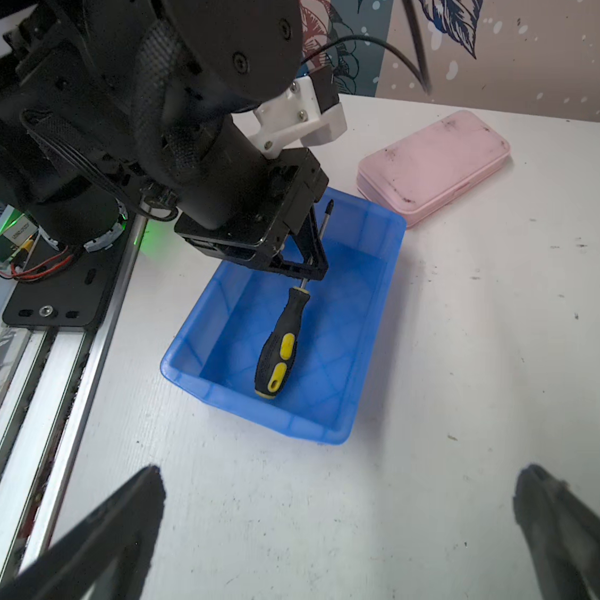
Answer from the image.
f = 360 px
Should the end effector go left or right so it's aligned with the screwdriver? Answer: left
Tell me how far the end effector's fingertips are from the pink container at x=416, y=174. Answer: 14.2in
